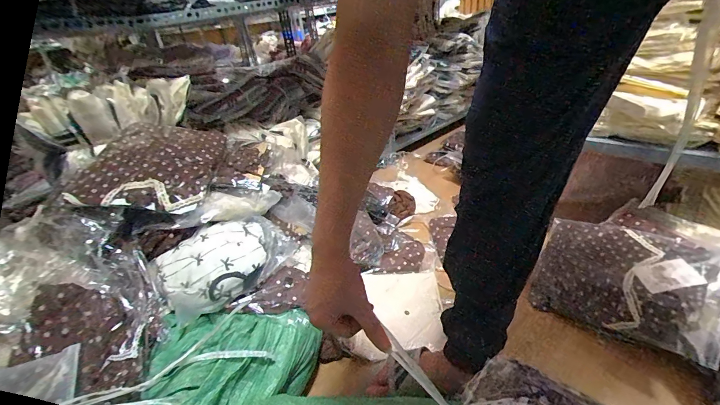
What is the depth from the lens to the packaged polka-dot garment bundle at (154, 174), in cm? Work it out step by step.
Opposite edges: (64, 184), (203, 195)
Actual span across the line of sight ≈ 29.9 cm
Span in pixels = √((203 - 64)² + (195 - 184)²) = 139 px
Focal length ≈ 340 px
Depth = focal length × actual span / span in pixels = 340 × 29.9 / 139 = 73.1 cm
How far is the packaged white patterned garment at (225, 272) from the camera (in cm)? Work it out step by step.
Opposite edges: (166, 300), (281, 230)
Actual span across the line of sight ≈ 25.8 cm
Span in pixels = √((281 - 166)² + (300 - 230)²) = 135 px
Depth = focal length × actual span / span in pixels = 340 × 25.8 / 135 = 65.0 cm
